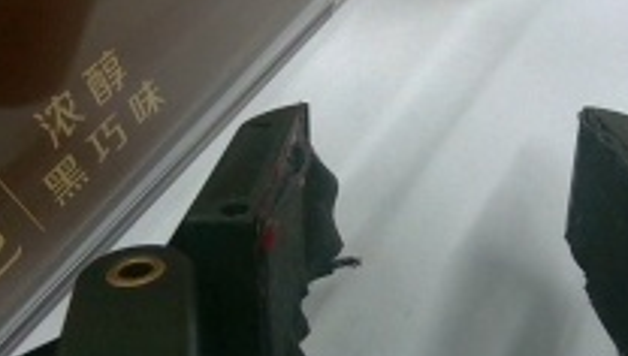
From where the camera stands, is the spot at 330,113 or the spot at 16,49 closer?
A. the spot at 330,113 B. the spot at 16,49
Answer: B
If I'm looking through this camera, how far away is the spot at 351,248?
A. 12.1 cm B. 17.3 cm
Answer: A
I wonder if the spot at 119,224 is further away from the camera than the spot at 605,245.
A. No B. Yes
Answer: B
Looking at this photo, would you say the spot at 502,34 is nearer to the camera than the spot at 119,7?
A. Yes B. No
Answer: B
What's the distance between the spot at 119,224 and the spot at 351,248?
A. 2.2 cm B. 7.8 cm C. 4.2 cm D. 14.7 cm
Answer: C
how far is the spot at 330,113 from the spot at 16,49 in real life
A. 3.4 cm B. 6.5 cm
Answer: B
